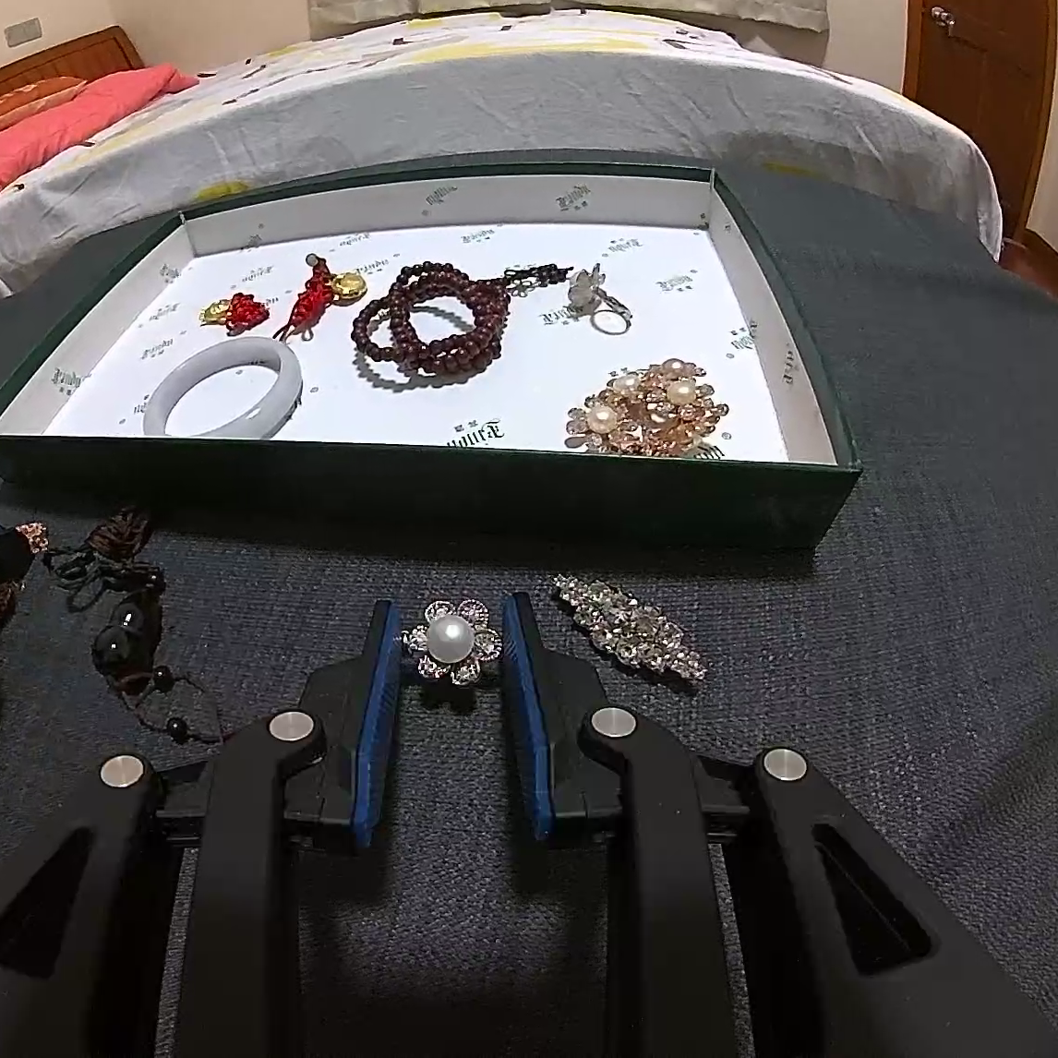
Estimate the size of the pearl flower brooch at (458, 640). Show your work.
Actual size ≈ 1.8 cm
Endpoints: (417, 661), (486, 626)
Size in the image = √((486 - 417)² + (661 - 626)²) = 77 px
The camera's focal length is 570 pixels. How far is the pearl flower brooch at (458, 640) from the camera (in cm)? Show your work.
Depth = focal length · actual size / size in the image = 570 · 1.8 / 77 = 13.3 cm
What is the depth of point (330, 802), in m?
0.063
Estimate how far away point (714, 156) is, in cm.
41.1
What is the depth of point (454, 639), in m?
0.123
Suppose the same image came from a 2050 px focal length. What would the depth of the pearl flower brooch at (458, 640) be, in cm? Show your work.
Depth = focal length · actual size / size in the image = 2050 · 1.8 / 77 = 47.9 cm
